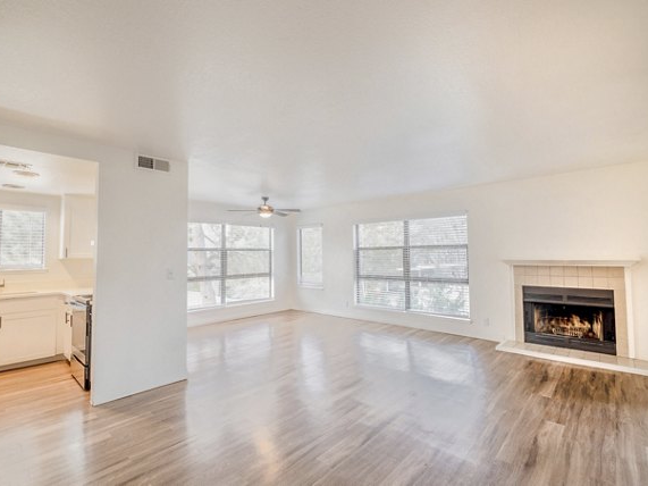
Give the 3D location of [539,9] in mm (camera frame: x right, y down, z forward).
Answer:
(1022, -1104, 1518)

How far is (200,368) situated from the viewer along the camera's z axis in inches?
164

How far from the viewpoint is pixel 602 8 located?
4.99 feet

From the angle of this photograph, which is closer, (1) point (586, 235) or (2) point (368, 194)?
(1) point (586, 235)

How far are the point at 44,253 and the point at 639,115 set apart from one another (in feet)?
24.2

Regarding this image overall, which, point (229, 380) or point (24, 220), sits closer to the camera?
point (229, 380)

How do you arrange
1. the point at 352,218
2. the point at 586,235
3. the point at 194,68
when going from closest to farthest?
the point at 194,68 < the point at 586,235 < the point at 352,218

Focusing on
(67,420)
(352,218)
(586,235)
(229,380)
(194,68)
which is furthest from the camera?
(352,218)

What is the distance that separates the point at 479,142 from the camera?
333 centimetres

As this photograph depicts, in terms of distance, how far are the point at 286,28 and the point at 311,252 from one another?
679 centimetres

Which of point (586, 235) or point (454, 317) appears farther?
point (454, 317)

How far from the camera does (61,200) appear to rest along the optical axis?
200 inches

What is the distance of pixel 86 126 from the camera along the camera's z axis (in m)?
2.83

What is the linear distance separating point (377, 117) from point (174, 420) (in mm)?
3138

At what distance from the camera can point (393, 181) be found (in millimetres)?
5029

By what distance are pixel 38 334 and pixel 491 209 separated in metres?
6.88

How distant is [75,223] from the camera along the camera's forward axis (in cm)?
475

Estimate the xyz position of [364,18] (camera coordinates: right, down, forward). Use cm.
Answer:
(20, -108, 155)

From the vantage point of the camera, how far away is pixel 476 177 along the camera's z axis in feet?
16.0

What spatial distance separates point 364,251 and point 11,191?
600 cm

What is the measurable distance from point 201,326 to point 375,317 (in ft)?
11.7

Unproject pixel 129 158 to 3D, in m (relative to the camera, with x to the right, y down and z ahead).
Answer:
(-2.05, -0.90, 3.45)

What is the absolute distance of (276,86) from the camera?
2192mm
